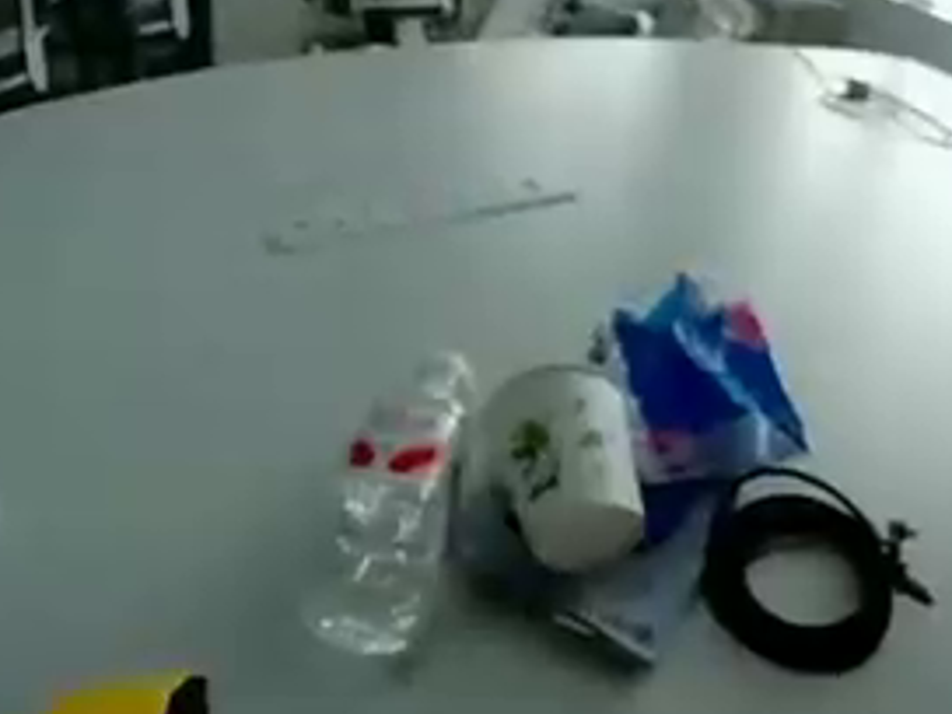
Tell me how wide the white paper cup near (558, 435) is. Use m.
0.06 metres

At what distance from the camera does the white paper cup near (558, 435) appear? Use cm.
33 centimetres

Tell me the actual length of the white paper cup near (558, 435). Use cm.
10 centimetres

